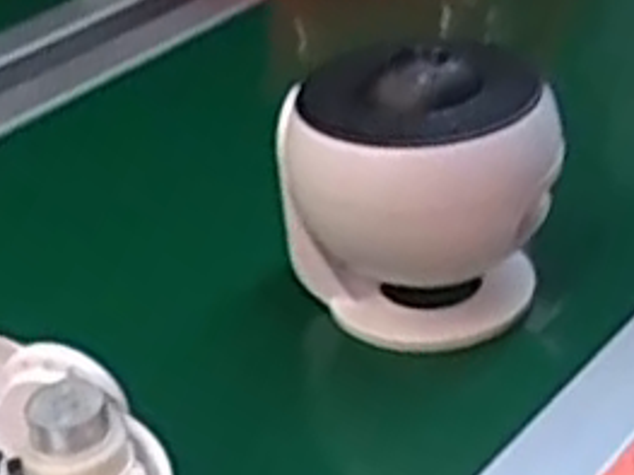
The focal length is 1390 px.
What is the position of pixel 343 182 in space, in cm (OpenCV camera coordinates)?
(1.1, -2.2, 56.1)

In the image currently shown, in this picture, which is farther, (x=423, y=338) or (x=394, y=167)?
(x=423, y=338)

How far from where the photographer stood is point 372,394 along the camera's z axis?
655mm

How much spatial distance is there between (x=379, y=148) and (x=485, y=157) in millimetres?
41

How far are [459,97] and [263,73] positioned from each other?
0.365 meters

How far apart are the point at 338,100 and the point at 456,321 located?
0.109 meters

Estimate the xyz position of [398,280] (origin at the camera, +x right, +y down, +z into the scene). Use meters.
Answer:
(0.035, 0.019, 0.597)

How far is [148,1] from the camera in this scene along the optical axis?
1.041 meters

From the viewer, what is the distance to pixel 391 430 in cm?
65.8

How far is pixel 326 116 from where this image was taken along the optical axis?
57.8cm

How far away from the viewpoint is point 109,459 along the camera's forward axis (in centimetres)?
43.2

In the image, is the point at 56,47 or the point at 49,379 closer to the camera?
the point at 49,379

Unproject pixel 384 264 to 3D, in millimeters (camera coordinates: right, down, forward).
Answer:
(29, 11, 591)

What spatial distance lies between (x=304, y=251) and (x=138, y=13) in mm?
463

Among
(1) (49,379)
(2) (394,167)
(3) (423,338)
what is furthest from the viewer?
(3) (423,338)

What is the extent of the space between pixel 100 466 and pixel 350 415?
9.67 inches

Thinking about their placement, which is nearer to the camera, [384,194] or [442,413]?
[384,194]

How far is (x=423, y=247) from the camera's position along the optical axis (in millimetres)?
576

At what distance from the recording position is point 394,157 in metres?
0.541

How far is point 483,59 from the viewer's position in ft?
1.927

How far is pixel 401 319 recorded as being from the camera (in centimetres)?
61.3

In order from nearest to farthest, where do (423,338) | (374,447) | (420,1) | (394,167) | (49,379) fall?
(49,379), (394,167), (423,338), (374,447), (420,1)

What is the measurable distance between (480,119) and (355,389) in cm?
16.0
